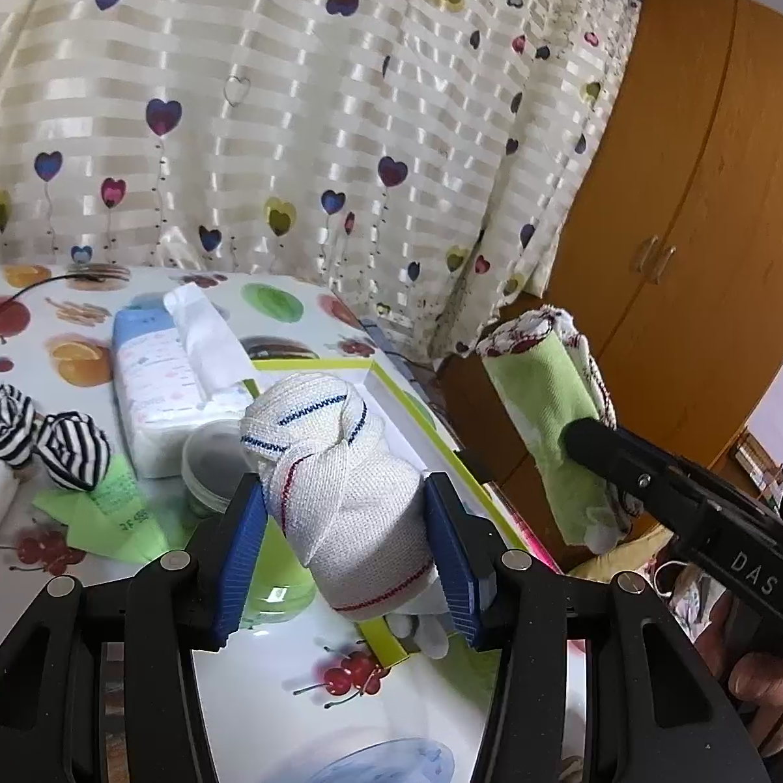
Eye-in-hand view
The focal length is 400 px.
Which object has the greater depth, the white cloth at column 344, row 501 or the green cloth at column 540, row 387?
the green cloth

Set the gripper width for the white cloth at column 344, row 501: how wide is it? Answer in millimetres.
Roughly 40 mm.

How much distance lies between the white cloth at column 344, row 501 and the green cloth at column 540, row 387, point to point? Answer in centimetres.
roughly 9.0 cm

